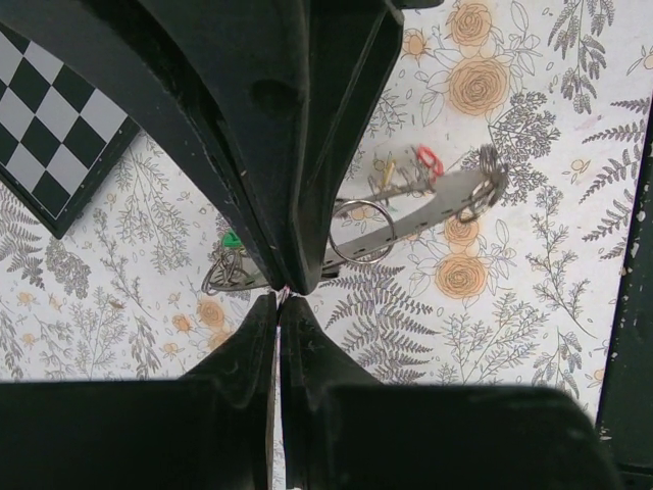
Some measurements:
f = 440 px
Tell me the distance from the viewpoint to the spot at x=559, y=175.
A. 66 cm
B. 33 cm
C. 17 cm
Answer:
B
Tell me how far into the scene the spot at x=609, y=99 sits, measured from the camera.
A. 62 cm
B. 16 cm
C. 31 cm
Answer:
C
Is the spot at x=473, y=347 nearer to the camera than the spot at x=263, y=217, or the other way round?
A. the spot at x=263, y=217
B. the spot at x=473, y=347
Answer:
A
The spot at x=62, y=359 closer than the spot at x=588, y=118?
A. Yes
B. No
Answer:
B
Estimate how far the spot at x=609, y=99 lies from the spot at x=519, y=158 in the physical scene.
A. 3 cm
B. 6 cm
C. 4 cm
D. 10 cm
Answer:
B
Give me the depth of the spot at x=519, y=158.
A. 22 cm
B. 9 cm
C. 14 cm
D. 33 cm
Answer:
D
